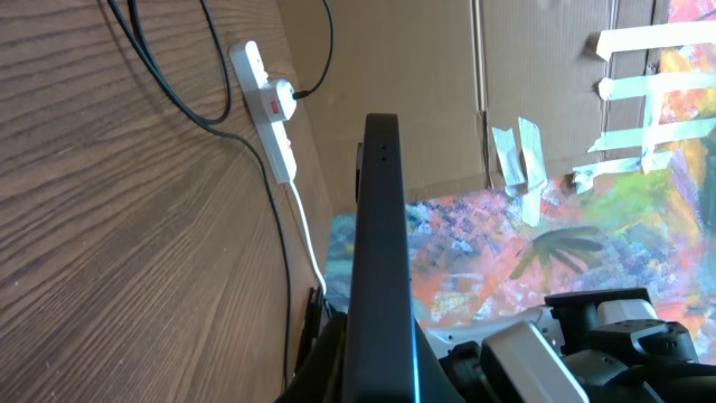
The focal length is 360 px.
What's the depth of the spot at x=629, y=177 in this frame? 1026mm
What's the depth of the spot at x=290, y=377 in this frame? 474mm
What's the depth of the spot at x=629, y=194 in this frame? 1051mm
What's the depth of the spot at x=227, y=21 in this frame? 478mm
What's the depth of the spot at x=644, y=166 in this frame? 1012mm
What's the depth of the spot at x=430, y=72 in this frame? 883mm
